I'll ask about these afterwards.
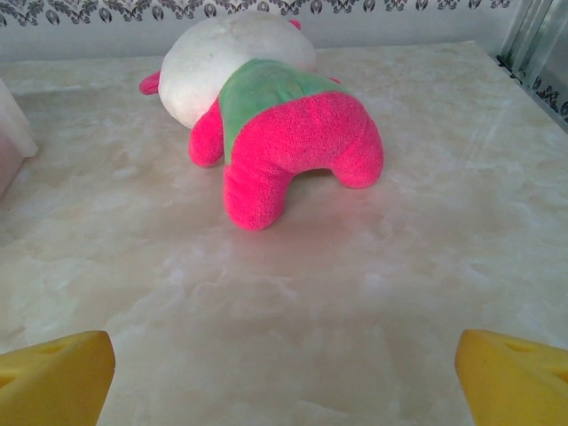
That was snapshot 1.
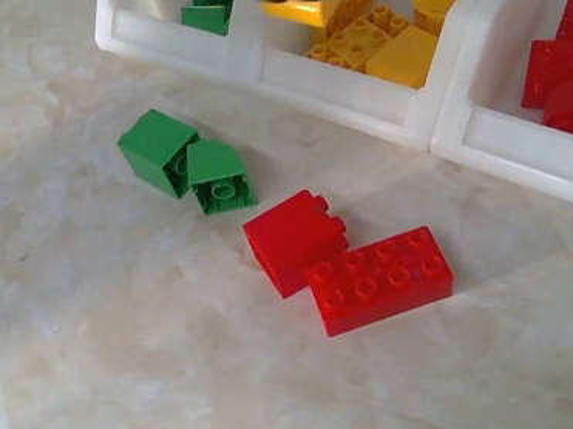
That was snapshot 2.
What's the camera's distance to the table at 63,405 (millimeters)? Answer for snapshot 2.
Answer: 299
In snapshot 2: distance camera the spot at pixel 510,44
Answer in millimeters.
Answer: 332
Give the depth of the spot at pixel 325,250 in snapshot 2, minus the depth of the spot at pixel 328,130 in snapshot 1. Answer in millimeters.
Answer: 105
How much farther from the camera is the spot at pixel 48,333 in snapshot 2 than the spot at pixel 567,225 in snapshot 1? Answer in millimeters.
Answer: 103
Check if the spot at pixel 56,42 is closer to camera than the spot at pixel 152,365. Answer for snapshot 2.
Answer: Nope.
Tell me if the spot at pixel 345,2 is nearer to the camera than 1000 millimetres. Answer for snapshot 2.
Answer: Yep.
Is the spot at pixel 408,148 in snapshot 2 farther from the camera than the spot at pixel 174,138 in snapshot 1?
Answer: Yep.
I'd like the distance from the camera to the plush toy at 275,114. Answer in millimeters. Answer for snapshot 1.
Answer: 183
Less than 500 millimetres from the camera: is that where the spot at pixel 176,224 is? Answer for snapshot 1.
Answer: Yep.
